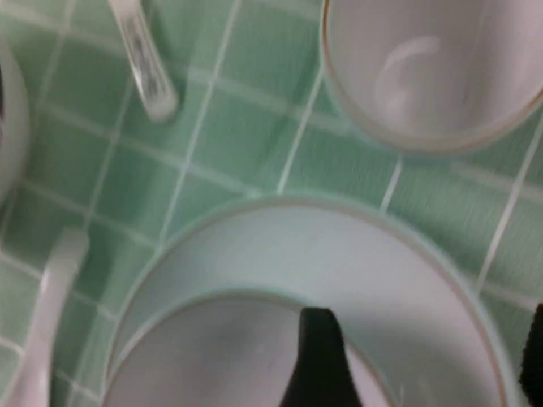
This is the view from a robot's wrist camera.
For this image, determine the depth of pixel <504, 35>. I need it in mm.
214
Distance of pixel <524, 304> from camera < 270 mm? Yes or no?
Yes
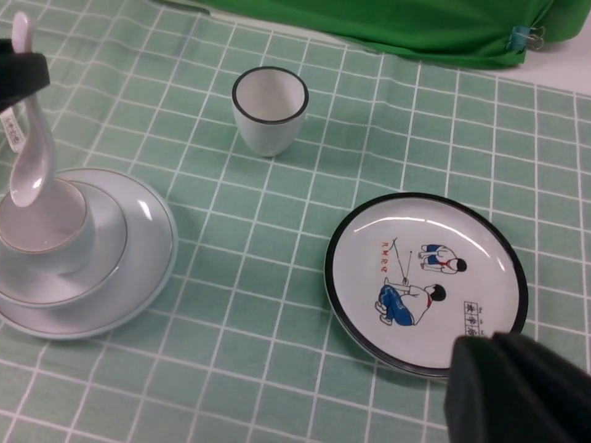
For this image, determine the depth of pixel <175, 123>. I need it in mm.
632
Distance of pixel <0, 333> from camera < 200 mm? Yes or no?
No
